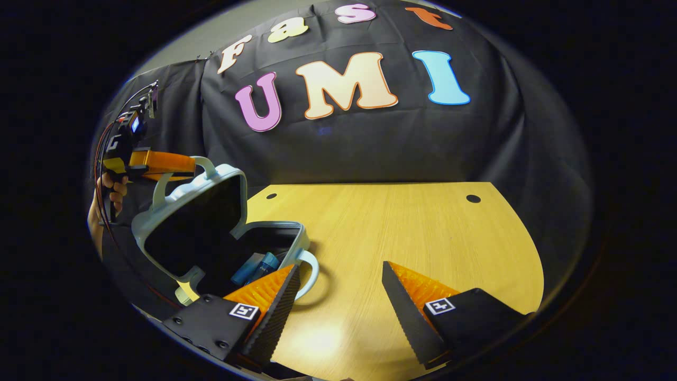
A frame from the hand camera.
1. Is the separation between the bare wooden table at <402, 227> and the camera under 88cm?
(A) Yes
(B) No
A
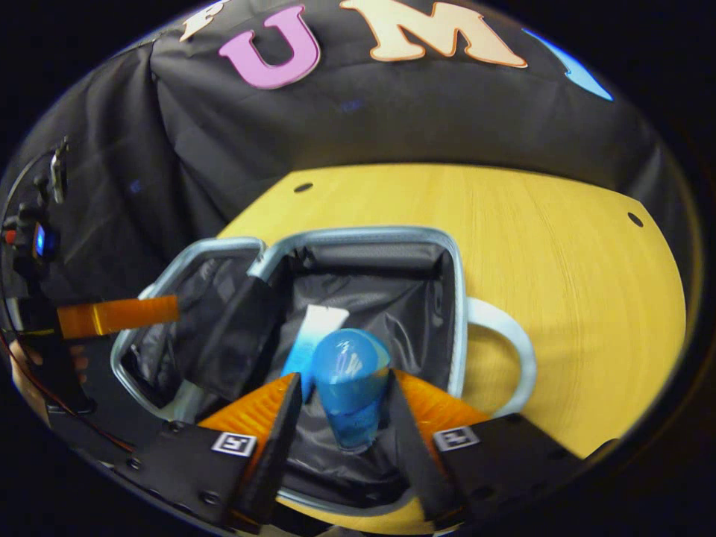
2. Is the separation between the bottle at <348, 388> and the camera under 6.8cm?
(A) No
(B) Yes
A
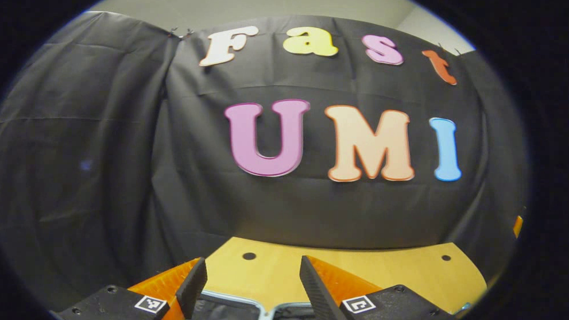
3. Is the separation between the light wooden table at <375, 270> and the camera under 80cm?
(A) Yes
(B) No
A
